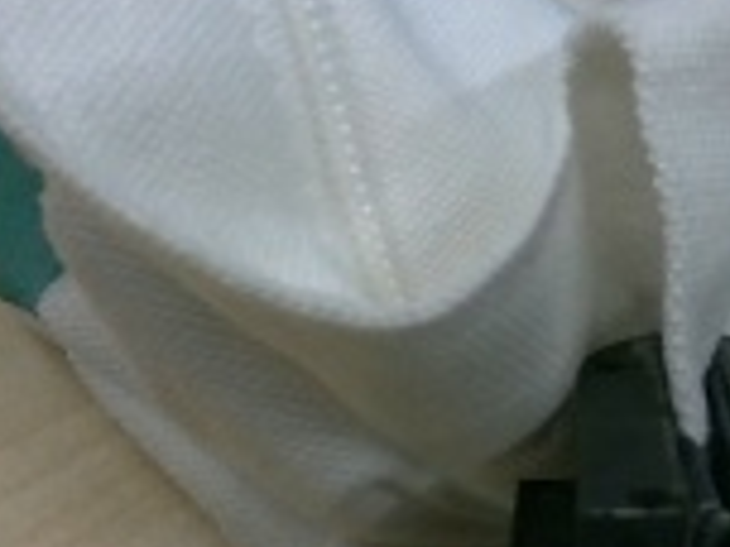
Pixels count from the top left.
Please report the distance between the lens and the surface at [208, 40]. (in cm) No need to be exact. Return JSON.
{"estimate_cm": 9}
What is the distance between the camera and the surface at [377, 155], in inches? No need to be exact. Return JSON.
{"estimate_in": 4}
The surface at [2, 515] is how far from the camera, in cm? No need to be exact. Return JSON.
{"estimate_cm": 12}
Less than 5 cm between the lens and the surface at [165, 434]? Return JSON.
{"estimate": false}
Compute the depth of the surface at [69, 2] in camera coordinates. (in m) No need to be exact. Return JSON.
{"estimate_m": 0.09}
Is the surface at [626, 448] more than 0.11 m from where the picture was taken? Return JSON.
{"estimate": false}
